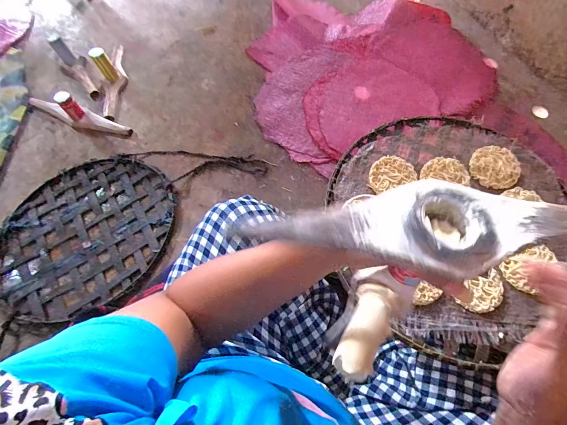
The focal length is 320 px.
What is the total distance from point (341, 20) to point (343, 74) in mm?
223

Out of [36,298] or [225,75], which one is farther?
[225,75]

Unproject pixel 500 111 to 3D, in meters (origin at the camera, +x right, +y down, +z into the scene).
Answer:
(0.586, -0.273, 0.817)

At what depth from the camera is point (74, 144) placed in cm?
89.8

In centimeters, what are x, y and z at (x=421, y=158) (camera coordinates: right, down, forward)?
(23.1, -9.0, 52.0)

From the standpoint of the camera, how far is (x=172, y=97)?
0.94 metres

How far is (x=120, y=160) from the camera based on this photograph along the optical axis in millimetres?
841

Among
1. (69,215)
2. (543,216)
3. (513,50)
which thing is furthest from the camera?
(513,50)

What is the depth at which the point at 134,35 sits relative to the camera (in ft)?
3.48

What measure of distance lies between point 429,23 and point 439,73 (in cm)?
16.9

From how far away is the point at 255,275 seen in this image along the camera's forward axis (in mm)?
314

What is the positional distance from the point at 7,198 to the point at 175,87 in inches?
19.36

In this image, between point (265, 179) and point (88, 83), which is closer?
point (265, 179)

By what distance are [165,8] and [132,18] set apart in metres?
0.11

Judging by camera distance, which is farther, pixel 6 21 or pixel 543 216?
pixel 6 21

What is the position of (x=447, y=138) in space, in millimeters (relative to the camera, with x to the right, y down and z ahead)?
(284, -127, 533)

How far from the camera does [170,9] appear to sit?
111.4 centimetres

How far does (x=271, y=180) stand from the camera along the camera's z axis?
2.593 feet

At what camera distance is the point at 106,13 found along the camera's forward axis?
3.588ft

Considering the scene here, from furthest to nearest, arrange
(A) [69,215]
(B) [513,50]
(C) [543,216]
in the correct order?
(B) [513,50] → (A) [69,215] → (C) [543,216]

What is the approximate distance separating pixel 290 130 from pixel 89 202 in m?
0.51

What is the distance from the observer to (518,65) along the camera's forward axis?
910 millimetres

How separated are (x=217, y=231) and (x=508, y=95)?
0.86 metres
